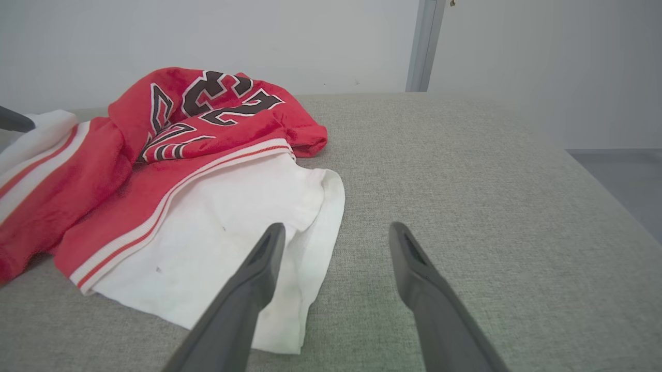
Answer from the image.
the spot at <502, 129> distance from lens:
30.0 centimeters
closest to lens, the spot at <225, 225> or the spot at <596, 155>:
the spot at <225, 225>
range to the spot at <220, 192>:
18.9 centimeters
the spot at <230, 315> distance from viewpoint:
6.7 centimeters
measured depth of the spot at <211, 226>:
16.9 centimeters
the spot at <57, 99> z distance from camera:
50.3 centimeters
estimated 3D distance, the spot at <230, 315> to the spot at <57, 99>:
72.6 centimeters
